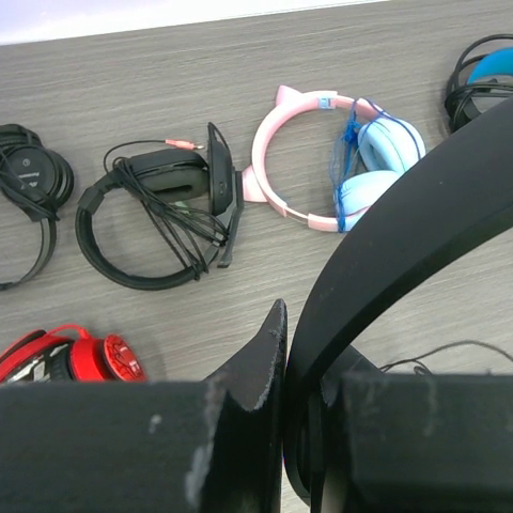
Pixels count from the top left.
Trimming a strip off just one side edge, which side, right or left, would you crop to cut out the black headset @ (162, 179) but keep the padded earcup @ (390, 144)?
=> left
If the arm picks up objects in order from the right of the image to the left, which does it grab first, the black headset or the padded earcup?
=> the padded earcup
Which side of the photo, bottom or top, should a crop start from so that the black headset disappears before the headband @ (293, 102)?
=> bottom
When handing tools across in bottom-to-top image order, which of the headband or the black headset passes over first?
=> the black headset
